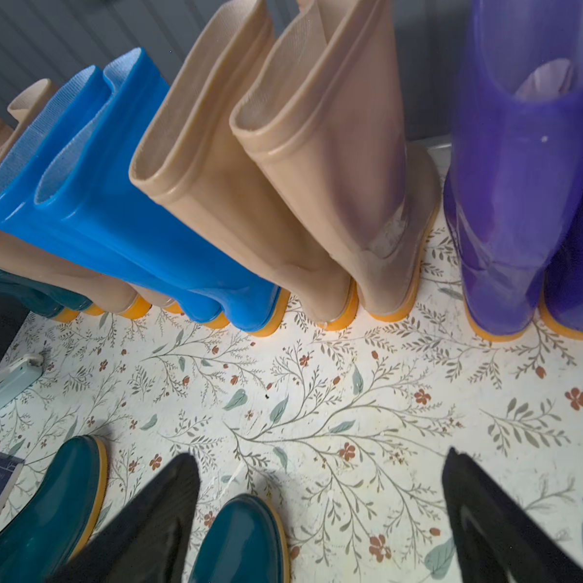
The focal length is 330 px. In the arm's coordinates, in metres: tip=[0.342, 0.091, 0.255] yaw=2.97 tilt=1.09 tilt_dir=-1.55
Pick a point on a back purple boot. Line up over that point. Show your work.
Back purple boot: pixel (525, 126)
Where the gripper would land: (421, 505)
Offset right in the image ≈ 0.078 m
Offset up in the image ≈ 0.091 m
Image right, in the arm's axes = (cos(yaw), sin(yaw)) = (cos(2.97), sin(2.97)) = (-0.985, 0.171)
Image up, in the arm's axes = (-sin(yaw), cos(yaw)) = (-0.171, -0.985)
Move = offset right · image right + offset up · image up = 0.078 · (-0.985, 0.171) + 0.091 · (-0.171, -0.985) = (-0.092, -0.076) m
Target = tip + move = (0.342, 0.091) + (-0.092, -0.076) = (0.250, 0.015) m
Distance to move = √((-0.092)² + (-0.076)²) = 0.119 m
Lined up before the move (within 0.02 m)? 0.119 ≥ 0.02, so no
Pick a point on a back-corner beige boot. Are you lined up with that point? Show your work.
Back-corner beige boot: pixel (192, 168)
Where the gripper would land: (421, 505)
Offset right in the image ≈ -0.073 m
Offset up in the image ≈ 0.139 m
Image right, in the arm's axes = (cos(yaw), sin(yaw)) = (cos(2.97), sin(2.97)) = (-0.985, 0.171)
Image up, in the arm's axes = (-sin(yaw), cos(yaw)) = (-0.171, -0.985)
Move = offset right · image right + offset up · image up = -0.073 · (-0.985, 0.171) + 0.139 · (-0.171, -0.985) = (0.048, -0.149) m
Target = tip + move = (0.342, 0.091) + (0.048, -0.149) = (0.390, -0.058) m
Distance to move = √(0.048² + (-0.149)²) = 0.157 m
Lined up (within 0.02 m)? 0.157 ≥ 0.02, so no
